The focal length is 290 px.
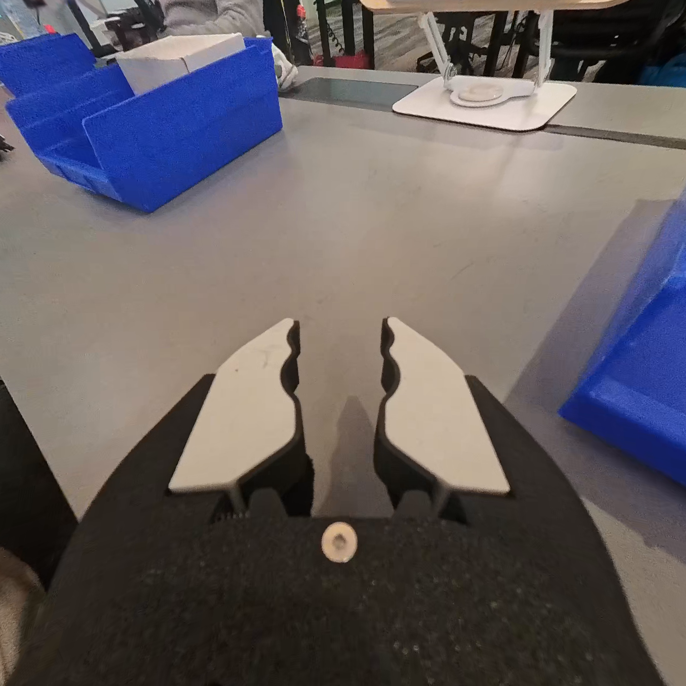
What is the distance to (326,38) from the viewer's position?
3.107ft

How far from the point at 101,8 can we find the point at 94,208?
83.73 inches

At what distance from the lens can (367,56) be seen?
2.294 meters

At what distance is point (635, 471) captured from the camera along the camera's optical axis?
148 millimetres

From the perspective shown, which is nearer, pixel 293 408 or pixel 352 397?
pixel 293 408

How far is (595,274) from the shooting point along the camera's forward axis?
22.3 centimetres

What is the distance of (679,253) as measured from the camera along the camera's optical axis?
9.9 centimetres

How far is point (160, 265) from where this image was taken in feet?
0.985

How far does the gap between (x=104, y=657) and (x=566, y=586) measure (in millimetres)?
69

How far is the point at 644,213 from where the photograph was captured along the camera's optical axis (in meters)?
0.255

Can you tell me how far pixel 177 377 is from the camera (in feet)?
0.712

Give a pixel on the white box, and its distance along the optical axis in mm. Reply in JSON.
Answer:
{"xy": [182, 59], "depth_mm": 350}

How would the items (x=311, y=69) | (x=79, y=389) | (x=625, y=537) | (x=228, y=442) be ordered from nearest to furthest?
1. (x=228, y=442)
2. (x=625, y=537)
3. (x=79, y=389)
4. (x=311, y=69)

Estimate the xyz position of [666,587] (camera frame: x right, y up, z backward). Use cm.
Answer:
(13.8, -10.4, -12.3)

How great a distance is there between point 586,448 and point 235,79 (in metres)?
0.529

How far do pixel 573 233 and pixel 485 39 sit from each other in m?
3.787

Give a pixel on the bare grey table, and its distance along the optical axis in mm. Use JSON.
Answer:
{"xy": [334, 230], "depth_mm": 299}

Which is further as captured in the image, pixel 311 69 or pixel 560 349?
pixel 311 69

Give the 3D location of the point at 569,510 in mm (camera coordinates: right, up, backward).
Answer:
(45, -34, -58)
